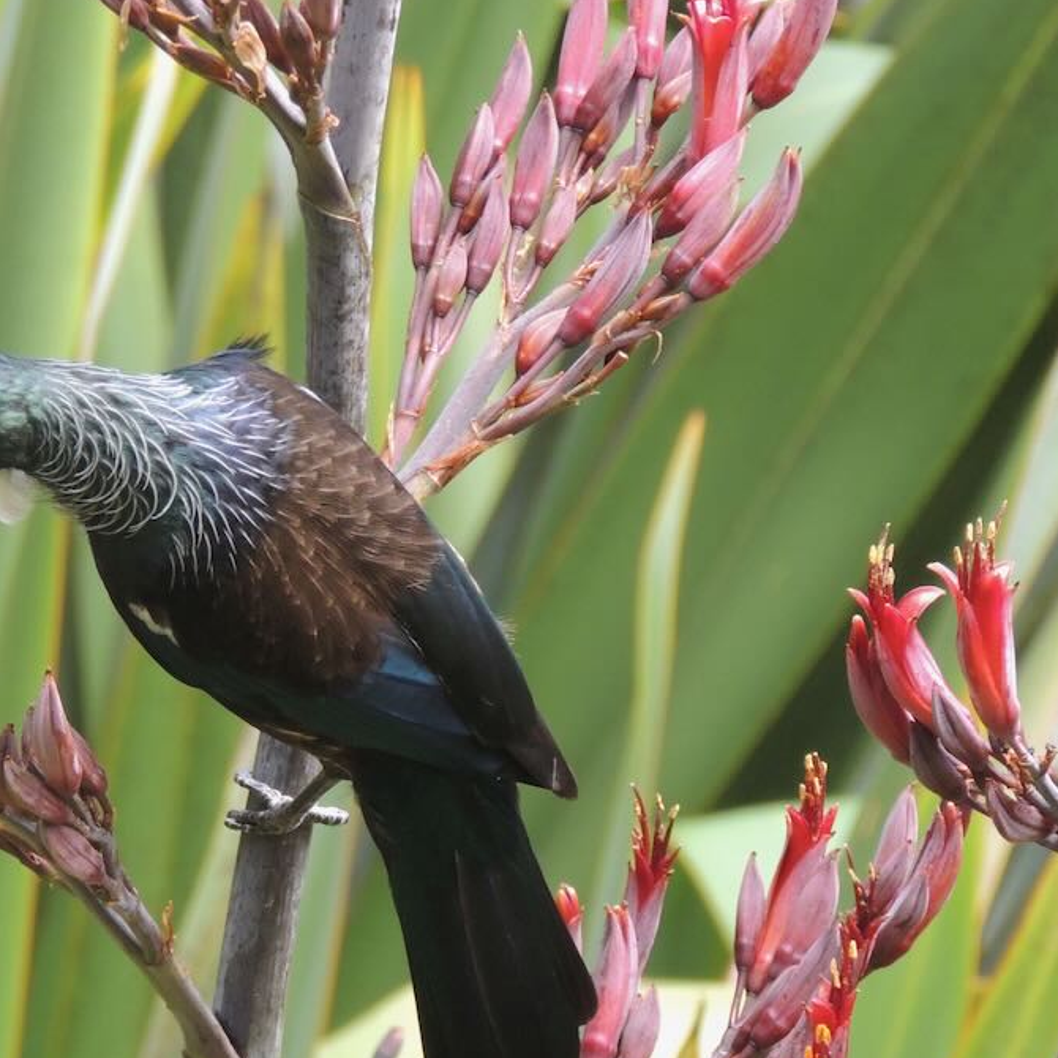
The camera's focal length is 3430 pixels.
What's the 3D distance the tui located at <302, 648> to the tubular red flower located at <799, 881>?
0.169 m
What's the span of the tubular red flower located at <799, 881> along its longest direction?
0.071 m
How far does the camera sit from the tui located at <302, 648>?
1.065 m
